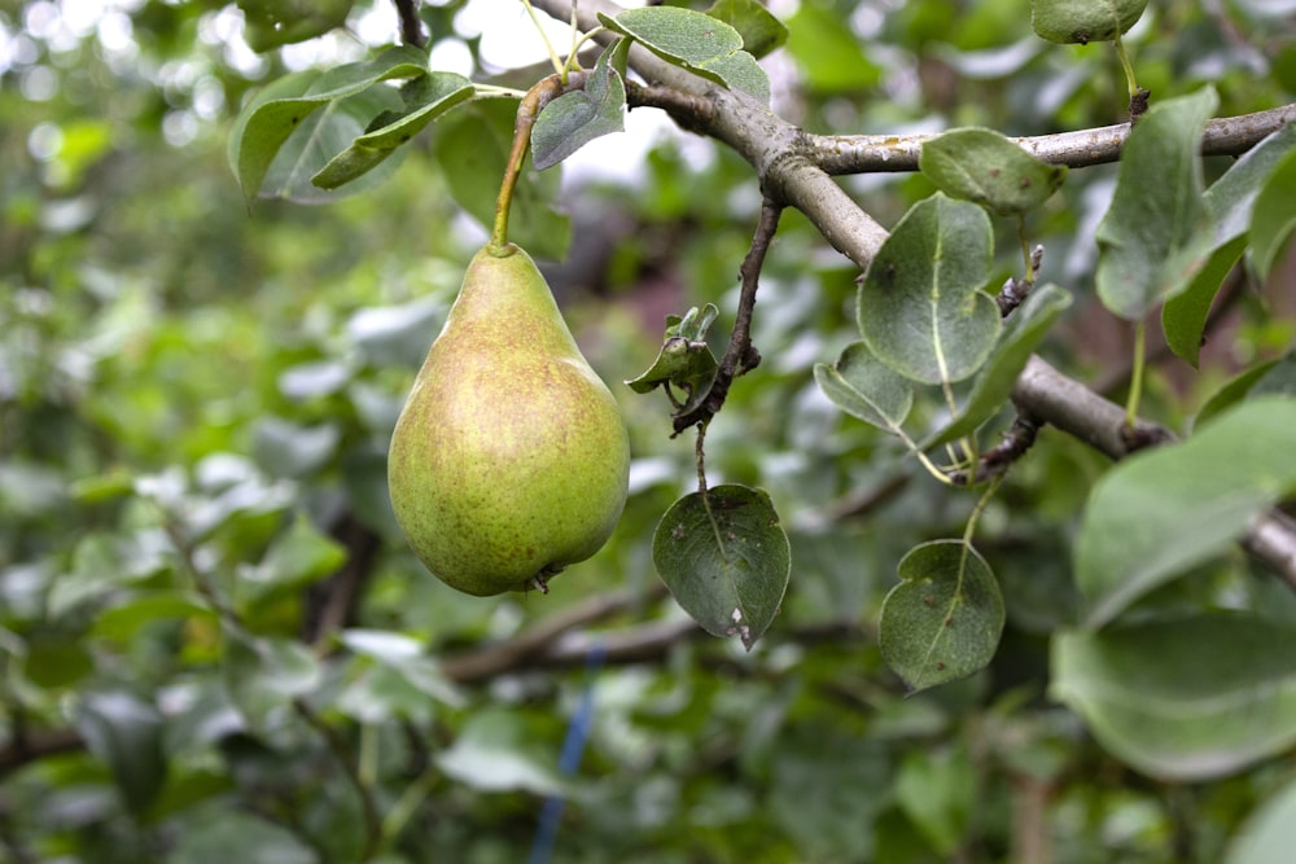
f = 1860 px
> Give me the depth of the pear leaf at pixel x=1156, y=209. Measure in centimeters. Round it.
~46 cm.
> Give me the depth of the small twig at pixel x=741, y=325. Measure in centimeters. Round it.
~51 cm.
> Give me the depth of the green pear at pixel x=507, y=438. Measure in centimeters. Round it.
~51 cm.
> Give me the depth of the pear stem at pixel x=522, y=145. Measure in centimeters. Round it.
~51 cm.
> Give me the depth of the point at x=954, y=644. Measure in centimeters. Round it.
~50 cm.
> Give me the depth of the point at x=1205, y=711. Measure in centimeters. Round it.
~38 cm.
